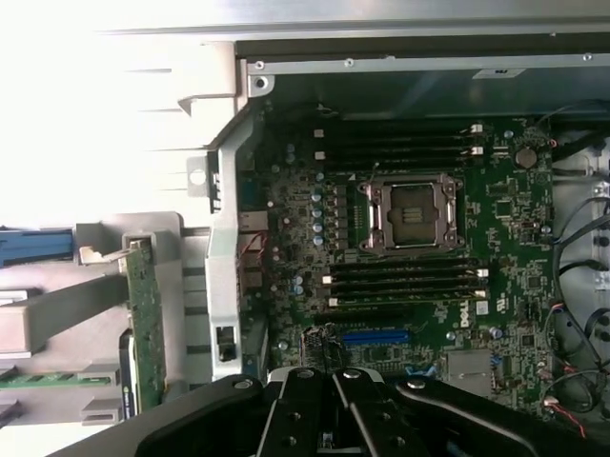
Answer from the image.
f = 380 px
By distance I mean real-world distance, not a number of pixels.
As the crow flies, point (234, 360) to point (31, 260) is 19 centimeters.
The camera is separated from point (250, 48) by 20 centimeters.
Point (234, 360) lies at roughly 21 centimeters from the camera.
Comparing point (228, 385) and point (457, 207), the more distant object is point (457, 207).
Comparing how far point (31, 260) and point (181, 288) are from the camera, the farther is point (181, 288).
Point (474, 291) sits 36 centimeters from the camera.
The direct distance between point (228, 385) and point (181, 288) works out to 29 centimeters.
